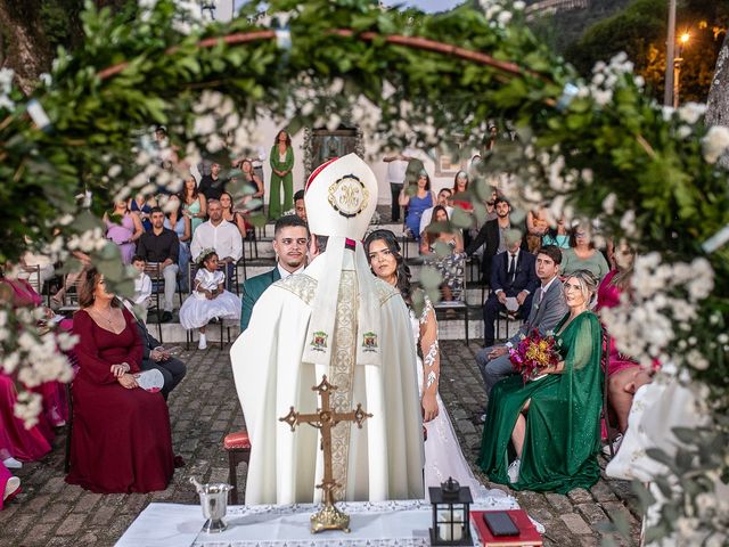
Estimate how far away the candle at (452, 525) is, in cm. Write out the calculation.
Endpoints: (454, 509), (453, 541)
Real size ~ 13.4 cm
Apparent size = sqrt((454 - 453)**2 + (541 - 509)**2) = 32 px
Focal length ~ 770 px
Depth = focal length * real size / apparent size = 770 * 13.4 / 32 = 322.4 cm
